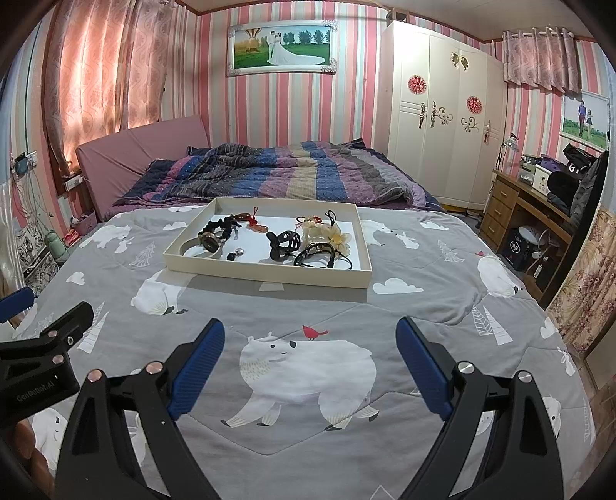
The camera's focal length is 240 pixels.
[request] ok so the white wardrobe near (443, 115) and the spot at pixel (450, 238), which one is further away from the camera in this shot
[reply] The white wardrobe near (443, 115).
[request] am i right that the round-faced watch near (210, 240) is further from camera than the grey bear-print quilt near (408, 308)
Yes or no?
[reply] Yes.
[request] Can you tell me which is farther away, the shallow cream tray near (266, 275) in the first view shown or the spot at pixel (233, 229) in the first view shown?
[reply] The spot at pixel (233, 229) in the first view shown.
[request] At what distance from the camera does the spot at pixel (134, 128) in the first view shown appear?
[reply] Roughly 1390 mm.
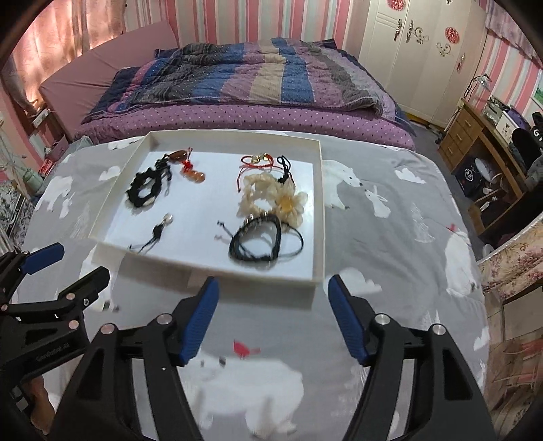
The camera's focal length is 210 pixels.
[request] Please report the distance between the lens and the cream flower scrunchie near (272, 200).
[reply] Roughly 302 mm.
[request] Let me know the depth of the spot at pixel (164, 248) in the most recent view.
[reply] Roughly 256 mm.
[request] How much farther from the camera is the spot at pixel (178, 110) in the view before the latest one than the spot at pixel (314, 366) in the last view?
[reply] 1895 mm.
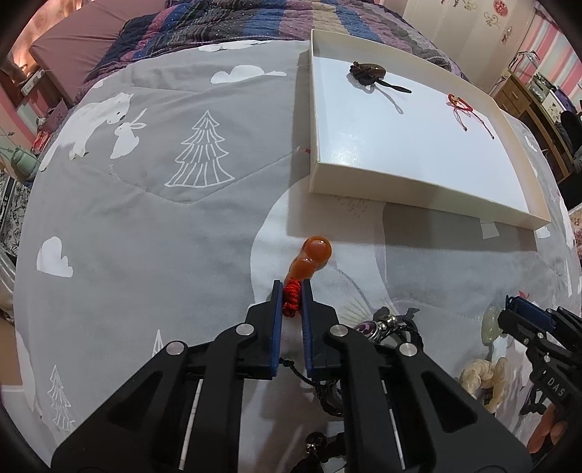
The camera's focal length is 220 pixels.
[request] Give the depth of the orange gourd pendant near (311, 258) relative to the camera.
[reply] Roughly 132 mm.
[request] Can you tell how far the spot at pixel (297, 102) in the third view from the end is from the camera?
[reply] Roughly 2479 mm.
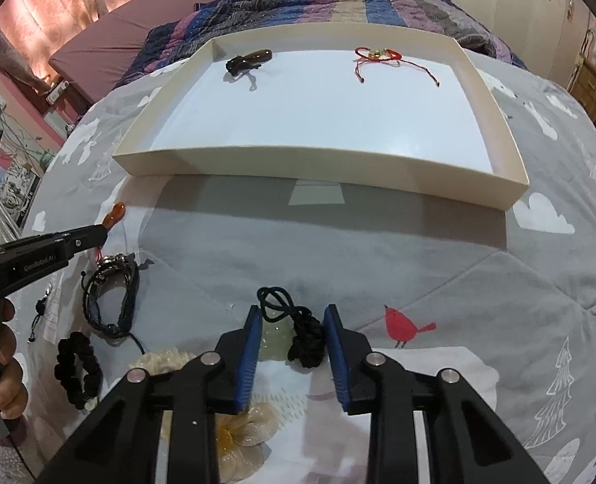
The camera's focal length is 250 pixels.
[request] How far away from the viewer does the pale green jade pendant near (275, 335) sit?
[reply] Roughly 130 mm.
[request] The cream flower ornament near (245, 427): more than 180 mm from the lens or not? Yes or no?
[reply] No.
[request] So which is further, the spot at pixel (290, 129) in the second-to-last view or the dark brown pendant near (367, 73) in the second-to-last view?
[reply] The dark brown pendant near (367, 73) in the second-to-last view.
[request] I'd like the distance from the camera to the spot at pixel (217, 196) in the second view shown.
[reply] Roughly 301 mm.
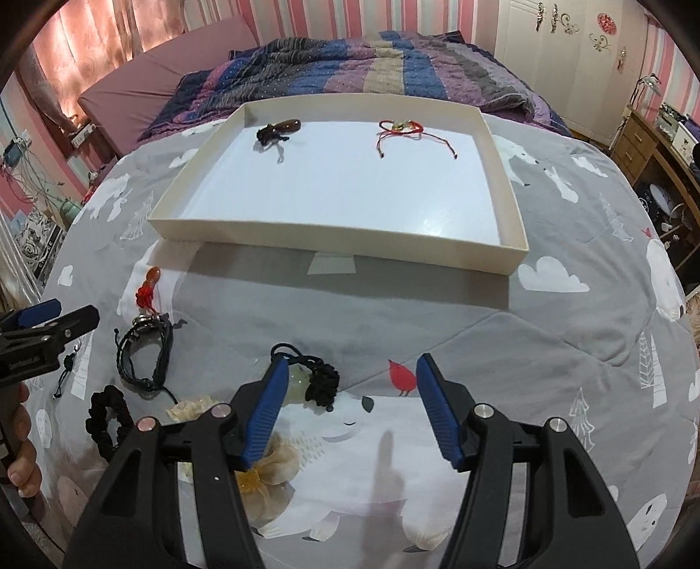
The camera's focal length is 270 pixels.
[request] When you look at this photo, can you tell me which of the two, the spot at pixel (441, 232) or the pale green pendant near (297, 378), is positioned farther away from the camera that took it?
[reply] The spot at pixel (441, 232).
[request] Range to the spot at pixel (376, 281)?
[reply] Roughly 192 mm.
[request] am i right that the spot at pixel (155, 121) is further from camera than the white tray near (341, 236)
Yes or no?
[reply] Yes.
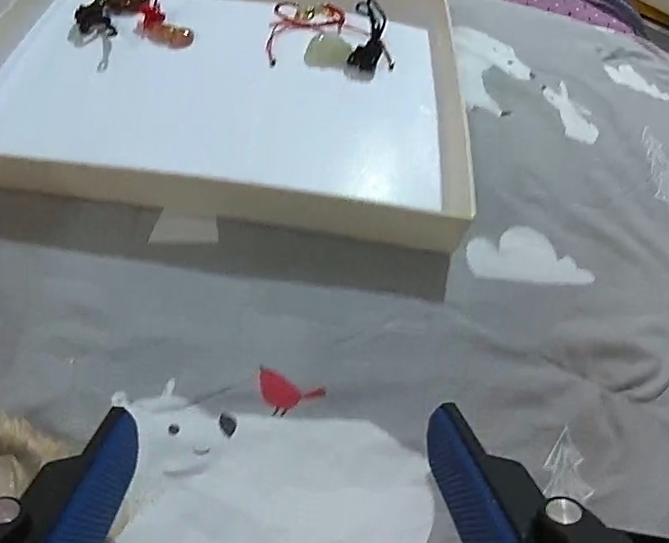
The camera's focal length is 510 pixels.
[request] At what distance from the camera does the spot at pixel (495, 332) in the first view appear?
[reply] Roughly 258 mm.
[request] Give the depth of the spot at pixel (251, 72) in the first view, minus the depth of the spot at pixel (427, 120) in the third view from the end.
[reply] 2054 mm.
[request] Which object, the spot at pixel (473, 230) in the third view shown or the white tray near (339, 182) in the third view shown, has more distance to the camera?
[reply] The spot at pixel (473, 230) in the third view shown.
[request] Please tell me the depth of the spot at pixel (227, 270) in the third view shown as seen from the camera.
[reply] Roughly 129 mm.
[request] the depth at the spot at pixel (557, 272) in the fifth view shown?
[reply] Roughly 184 mm.
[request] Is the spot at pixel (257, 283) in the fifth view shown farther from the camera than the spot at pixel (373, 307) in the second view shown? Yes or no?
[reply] No.
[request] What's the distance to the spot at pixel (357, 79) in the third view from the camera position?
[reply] Roughly 204 mm.
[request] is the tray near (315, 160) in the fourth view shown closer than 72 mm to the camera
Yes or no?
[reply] No.
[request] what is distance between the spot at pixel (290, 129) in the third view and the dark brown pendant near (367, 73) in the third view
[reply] Roughly 131 mm.
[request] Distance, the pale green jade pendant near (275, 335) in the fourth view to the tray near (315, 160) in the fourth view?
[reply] Roughly 102 mm.
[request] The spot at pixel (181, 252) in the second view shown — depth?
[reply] Roughly 255 mm.
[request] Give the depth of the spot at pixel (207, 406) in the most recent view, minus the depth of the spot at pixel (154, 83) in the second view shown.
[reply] -842 mm.
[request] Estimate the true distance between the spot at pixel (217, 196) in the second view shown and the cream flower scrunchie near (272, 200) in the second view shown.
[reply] Roughly 80 mm.
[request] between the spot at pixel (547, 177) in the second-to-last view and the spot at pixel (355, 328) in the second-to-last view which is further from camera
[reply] The spot at pixel (547, 177) in the second-to-last view.
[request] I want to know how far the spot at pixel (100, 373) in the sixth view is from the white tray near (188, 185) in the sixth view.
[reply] Roughly 98 mm.
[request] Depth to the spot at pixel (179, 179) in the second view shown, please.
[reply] Roughly 315 mm.
